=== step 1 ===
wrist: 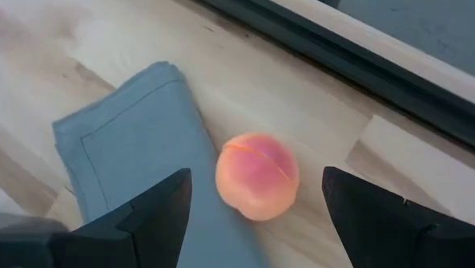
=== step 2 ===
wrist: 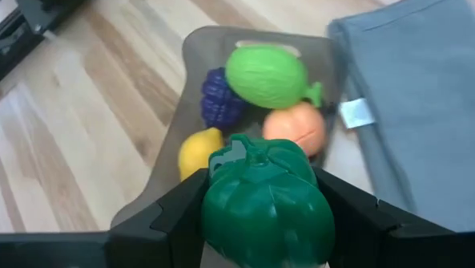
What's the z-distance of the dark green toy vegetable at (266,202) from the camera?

about 0.074 m

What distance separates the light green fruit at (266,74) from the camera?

about 0.200 m

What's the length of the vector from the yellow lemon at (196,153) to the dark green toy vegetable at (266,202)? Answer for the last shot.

about 0.168 m

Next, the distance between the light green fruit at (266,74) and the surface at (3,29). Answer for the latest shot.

about 0.481 m

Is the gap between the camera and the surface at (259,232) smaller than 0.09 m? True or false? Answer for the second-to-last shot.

false

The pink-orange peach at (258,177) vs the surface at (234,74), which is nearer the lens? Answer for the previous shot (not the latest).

the pink-orange peach at (258,177)

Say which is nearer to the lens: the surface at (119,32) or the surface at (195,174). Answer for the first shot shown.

the surface at (195,174)

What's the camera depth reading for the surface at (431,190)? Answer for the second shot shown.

about 0.206 m

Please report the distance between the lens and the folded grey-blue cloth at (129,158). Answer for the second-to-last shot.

about 0.194 m

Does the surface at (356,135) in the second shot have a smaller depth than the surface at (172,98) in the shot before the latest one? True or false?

false

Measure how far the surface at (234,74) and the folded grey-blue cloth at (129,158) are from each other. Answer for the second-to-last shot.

about 0.102 m

